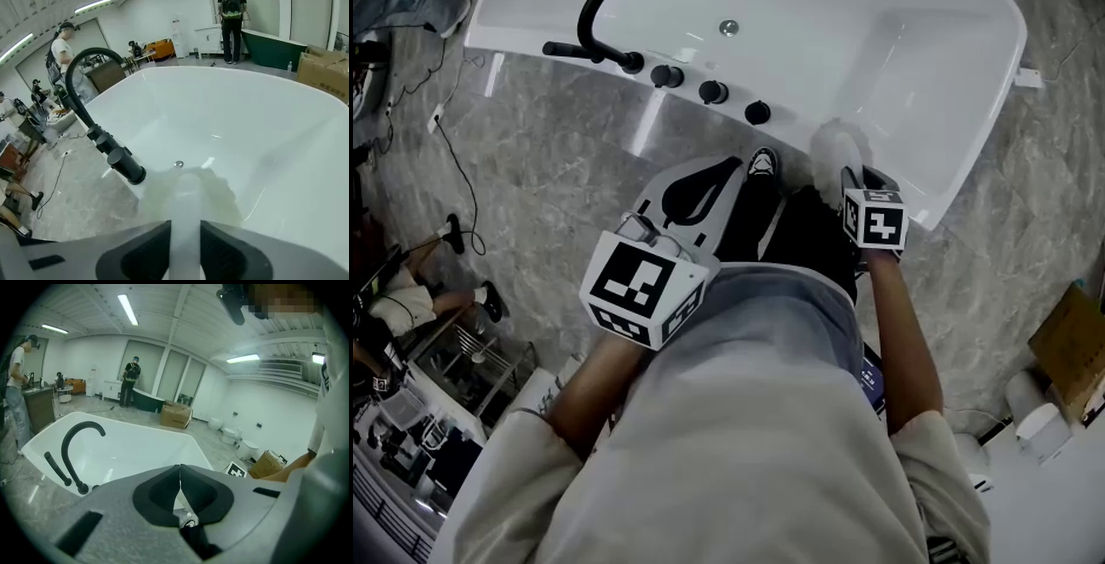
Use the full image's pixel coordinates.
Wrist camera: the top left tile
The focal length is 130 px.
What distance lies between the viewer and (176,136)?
3.386ft

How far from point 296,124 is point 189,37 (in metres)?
4.155

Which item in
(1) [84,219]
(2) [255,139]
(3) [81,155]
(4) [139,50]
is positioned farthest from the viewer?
(4) [139,50]

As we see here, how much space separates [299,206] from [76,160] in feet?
6.993

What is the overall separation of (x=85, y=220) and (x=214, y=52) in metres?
3.758

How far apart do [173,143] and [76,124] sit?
2.336 m

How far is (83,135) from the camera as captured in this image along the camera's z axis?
1.860 m

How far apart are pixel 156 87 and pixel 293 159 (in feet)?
3.663

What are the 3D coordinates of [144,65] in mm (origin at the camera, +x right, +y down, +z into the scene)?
(-819, -2051, 3356)

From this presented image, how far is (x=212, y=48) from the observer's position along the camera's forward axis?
273.6 cm

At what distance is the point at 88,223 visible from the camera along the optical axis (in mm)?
820

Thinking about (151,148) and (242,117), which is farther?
(151,148)

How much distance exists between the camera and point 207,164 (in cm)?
78.1

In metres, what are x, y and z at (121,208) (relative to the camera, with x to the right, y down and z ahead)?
(-0.410, 0.501, 0.854)

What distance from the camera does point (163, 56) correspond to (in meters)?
3.970

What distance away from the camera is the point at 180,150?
924 mm

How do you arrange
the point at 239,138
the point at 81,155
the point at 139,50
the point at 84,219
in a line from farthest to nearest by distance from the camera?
the point at 139,50 > the point at 81,155 > the point at 84,219 > the point at 239,138

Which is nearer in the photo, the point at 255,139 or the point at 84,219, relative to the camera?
the point at 255,139

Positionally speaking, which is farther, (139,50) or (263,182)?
(139,50)

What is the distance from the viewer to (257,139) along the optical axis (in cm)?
67.8

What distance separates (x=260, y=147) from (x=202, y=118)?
1.457ft

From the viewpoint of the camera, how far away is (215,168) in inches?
29.28

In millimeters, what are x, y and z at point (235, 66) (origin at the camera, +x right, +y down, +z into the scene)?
(1155, -1468, 2252)
